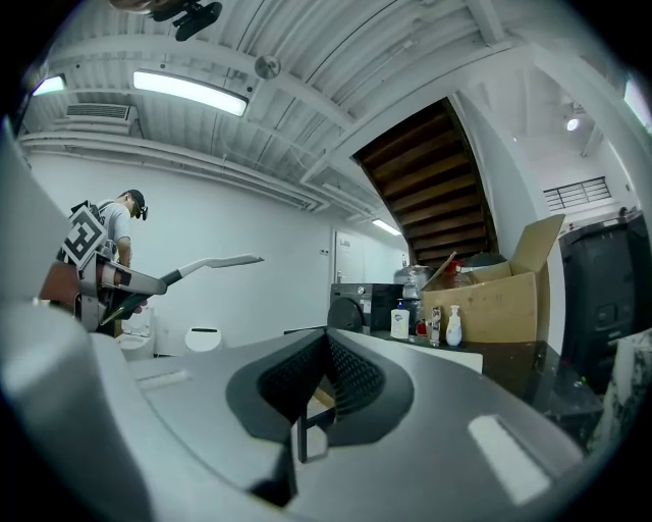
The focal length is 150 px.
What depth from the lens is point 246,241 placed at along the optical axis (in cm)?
206.5

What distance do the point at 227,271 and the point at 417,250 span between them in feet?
9.631

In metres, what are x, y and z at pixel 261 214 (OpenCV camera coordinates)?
(-1.027, -0.652, 2.254)

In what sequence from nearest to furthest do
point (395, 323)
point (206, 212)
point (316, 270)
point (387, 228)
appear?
point (395, 323) → point (206, 212) → point (316, 270) → point (387, 228)

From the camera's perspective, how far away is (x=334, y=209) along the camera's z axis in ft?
10.362

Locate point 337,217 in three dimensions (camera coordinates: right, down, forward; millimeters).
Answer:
(225, -844, 3287)

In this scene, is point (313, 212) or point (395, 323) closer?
point (395, 323)

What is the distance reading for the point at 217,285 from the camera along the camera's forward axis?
5.632 feet

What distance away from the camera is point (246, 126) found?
4.627ft

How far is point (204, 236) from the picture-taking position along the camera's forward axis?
67.18 inches

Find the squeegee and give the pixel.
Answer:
(210, 263)

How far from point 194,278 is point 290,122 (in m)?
2.190

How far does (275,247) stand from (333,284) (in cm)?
119.9

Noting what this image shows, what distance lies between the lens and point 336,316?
1445mm

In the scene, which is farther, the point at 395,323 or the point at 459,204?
the point at 459,204

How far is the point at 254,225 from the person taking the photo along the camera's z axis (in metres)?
2.167

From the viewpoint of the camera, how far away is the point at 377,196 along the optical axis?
2.504m

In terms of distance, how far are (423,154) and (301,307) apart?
270.6cm
